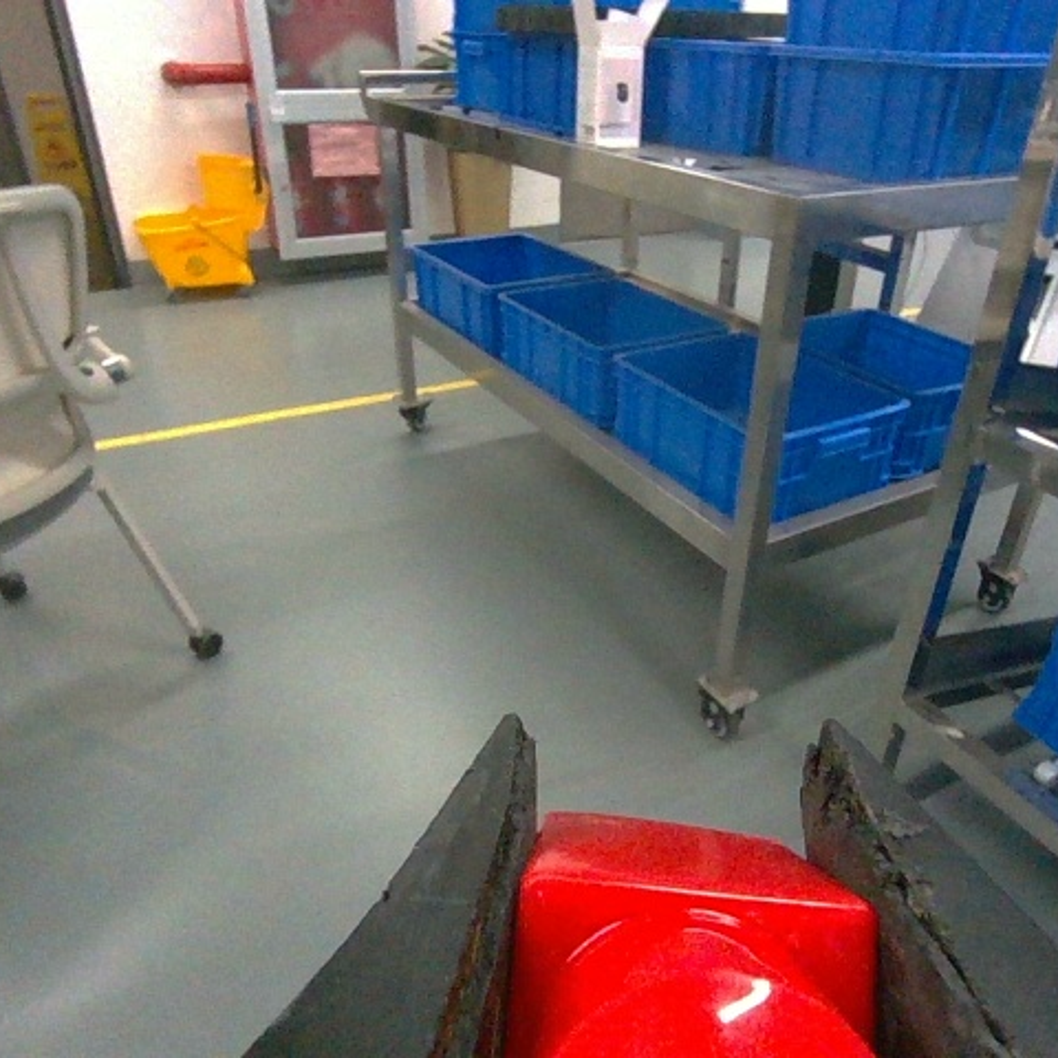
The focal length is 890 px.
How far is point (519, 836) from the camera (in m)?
0.081
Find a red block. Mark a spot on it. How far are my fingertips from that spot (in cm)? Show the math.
Where the fingertips would meet: pixel (660, 750), depth ≈ 10.1 cm
Red block: pixel (671, 937), depth ≈ 7.5 cm
Forward = object depth - fingertip depth = 7.5 - 10.1 = -2.6 cm
Right of the fingertips ≈ -0.1 cm
Down from the fingertips ≈ 1.0 cm
Total distance = √(forward² + right² + down²) = √((-2.6)² + (-0.1)² + 1.0²) = 2.8 cm
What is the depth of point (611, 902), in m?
0.079
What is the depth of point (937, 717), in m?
1.221
